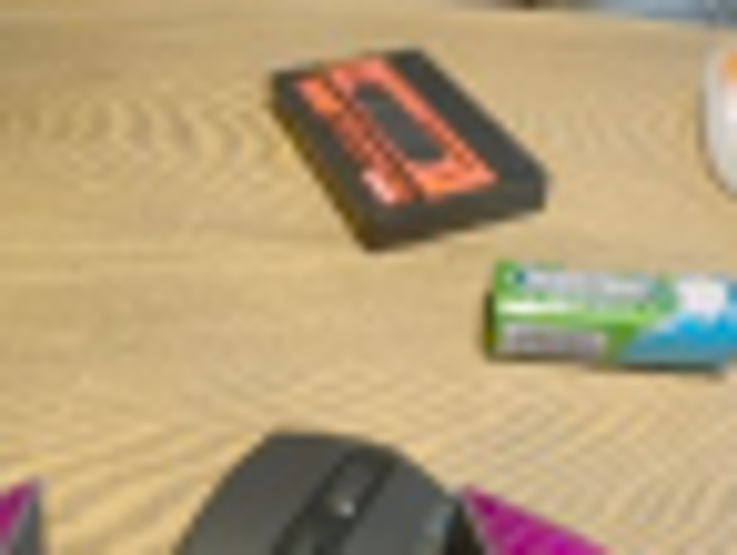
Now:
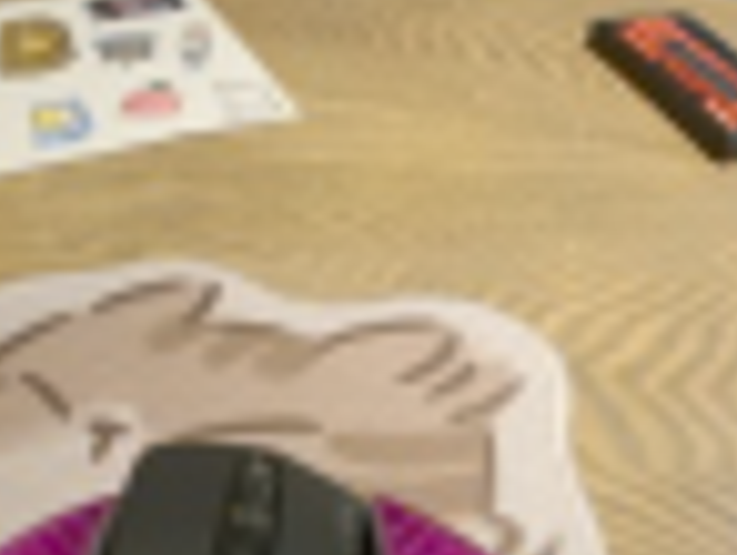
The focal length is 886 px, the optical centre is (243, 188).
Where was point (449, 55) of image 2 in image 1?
[83, 136]
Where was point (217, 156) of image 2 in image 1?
out of view
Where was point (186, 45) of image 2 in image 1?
out of view
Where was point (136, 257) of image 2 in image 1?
out of view
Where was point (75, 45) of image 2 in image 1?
out of view
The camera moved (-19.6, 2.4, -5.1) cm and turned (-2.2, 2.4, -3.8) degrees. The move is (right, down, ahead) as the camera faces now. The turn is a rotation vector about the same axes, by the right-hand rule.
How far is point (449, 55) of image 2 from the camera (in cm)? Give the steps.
Same point in image 1: (83, 136)
Lens distortion: small
With the camera's turn undone = (83, 136) rotated by (2.2, -2.4, 3.8) degrees = (49, 89)
Shift in x = 49 − 449 = -400 px
Pixels from centre = 49 − 243 = -194 px
Depth = (focal length × move right − pixels from centre × move ahead) ÷ shift = (886 × (-19.6) − (-194) × (-5.1)) ÷ (-400) = (-17365.6 − 989.4) ÷ (-400) = -18355 ÷ (-400) = 45.9 cm
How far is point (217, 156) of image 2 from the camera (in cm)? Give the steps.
Same point in image 1: out of view, so can't triangulate
Estimated depth ≈ 36.9 cm
